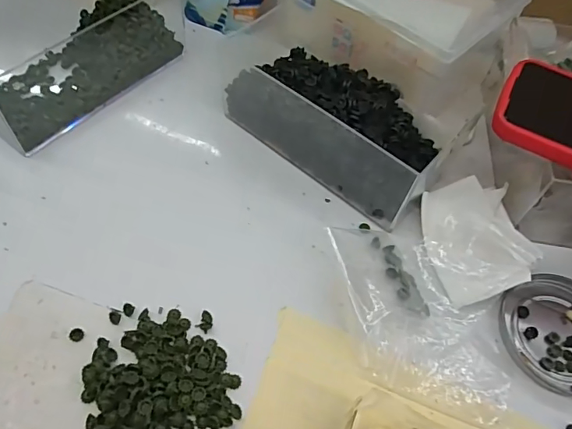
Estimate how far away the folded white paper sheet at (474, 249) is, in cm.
32.9
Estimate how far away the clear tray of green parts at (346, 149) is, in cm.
36.5
